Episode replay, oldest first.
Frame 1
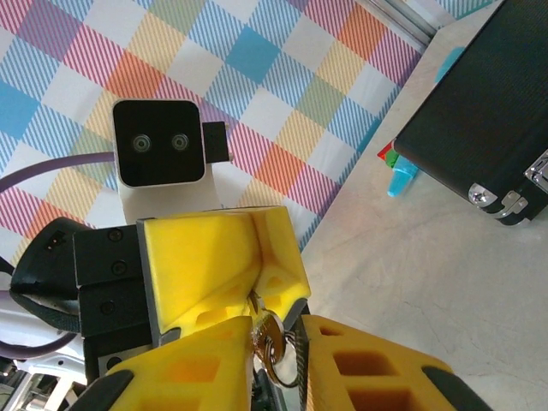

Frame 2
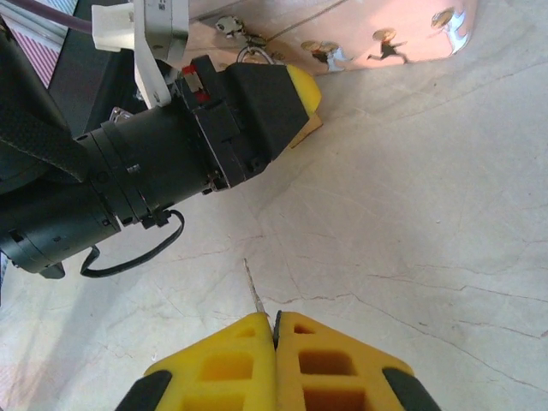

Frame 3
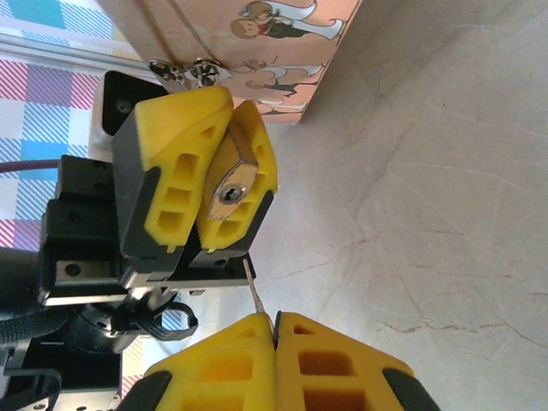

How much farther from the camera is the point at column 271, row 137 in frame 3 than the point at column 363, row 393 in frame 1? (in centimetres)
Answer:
26.5 centimetres
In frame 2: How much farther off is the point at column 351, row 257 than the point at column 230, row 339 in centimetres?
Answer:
13.4 centimetres
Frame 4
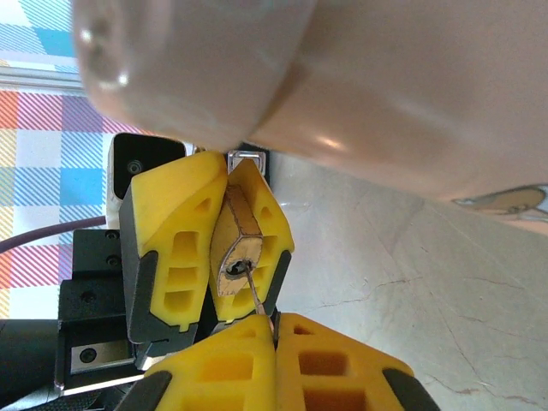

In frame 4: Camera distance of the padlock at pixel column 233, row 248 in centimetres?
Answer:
10.2 centimetres
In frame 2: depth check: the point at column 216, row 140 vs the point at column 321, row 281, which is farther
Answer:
the point at column 321, row 281
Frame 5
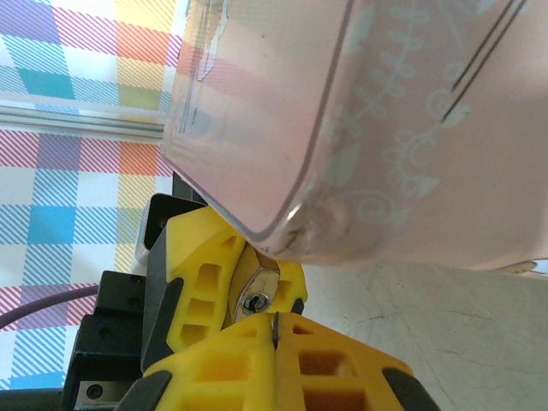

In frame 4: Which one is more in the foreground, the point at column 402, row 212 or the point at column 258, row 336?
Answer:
the point at column 258, row 336
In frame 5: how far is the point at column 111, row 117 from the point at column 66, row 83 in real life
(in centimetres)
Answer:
14.2 centimetres
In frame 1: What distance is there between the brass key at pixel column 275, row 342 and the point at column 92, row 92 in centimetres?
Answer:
72.6 centimetres
